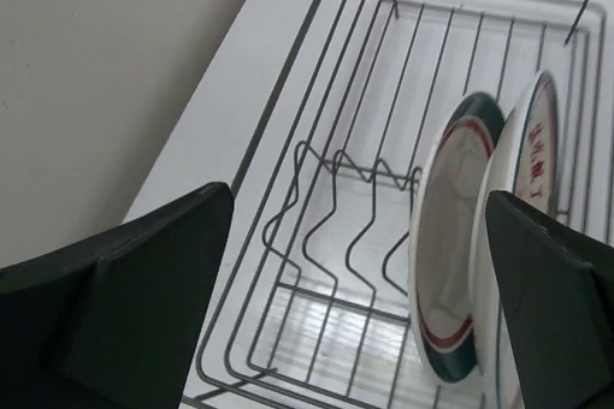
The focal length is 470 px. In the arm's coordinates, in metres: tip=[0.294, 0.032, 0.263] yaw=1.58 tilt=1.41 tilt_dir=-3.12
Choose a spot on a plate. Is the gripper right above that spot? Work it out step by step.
Plate: pixel (462, 148)
Where the gripper would land: (385, 327)
Gap right in the image ≈ 0.052 m
Gap up in the image ≈ 0.084 m
Image right, in the arm's axes = (cos(yaw), sin(yaw)) = (cos(1.58), sin(1.58)) = (-0.009, 1.000)
Image up, in the arm's axes = (-sin(yaw), cos(yaw)) = (-1.000, -0.009)
Move = gap right · image right + gap up · image up = 0.052 · (-0.009, 1.000) + 0.084 · (-1.000, -0.009) = (-0.084, 0.051) m
Target = tip + move = (0.294, 0.032) + (-0.084, 0.051) = (0.210, 0.083) m
Distance to move = √((-0.084)² + 0.051²) = 0.098 m
Lined up (within 0.02 m)? 0.098 ≥ 0.02, so no
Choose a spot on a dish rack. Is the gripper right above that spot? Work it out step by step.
Dish rack: pixel (436, 7)
Where the gripper would land: (385, 327)
Gap right in the image ≈ 0.055 m
Gap up in the image ≈ 0.318 m
Image right, in the arm's axes = (cos(yaw), sin(yaw)) = (cos(1.58), sin(1.58)) = (-0.009, 1.000)
Image up, in the arm's axes = (-sin(yaw), cos(yaw)) = (-1.000, -0.009)
Move = gap right · image right + gap up · image up = 0.055 · (-0.009, 1.000) + 0.318 · (-1.000, -0.009) = (-0.318, 0.052) m
Target = tip + move = (0.294, 0.032) + (-0.318, 0.052) = (-0.024, 0.084) m
Distance to move = √((-0.318)² + 0.052²) = 0.322 m
Lined up (within 0.02 m)? 0.322 ≥ 0.02, so no
